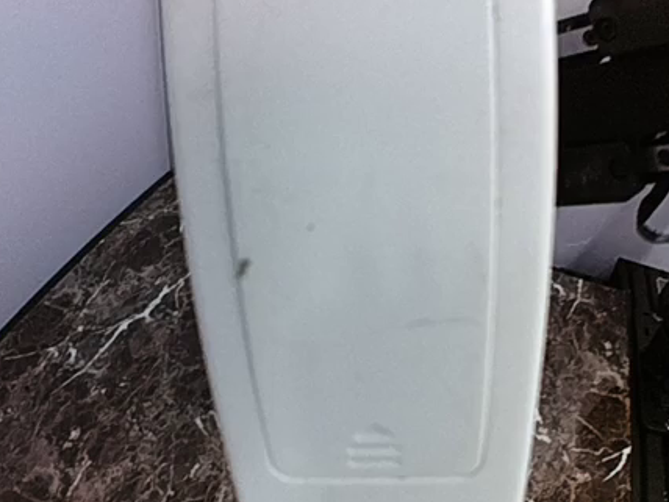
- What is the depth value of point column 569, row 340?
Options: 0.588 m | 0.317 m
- 0.588 m
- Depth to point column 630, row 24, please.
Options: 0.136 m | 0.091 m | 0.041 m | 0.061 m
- 0.136 m
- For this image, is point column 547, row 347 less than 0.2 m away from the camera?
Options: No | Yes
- No
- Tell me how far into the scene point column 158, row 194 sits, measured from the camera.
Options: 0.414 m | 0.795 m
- 0.795 m
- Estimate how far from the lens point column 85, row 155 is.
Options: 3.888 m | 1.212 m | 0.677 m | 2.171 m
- 0.677 m
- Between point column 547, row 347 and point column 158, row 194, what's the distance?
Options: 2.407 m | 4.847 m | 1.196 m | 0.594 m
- 0.594 m
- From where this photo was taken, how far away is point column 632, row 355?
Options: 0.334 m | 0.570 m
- 0.570 m
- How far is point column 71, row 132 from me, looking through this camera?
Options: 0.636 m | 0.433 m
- 0.636 m
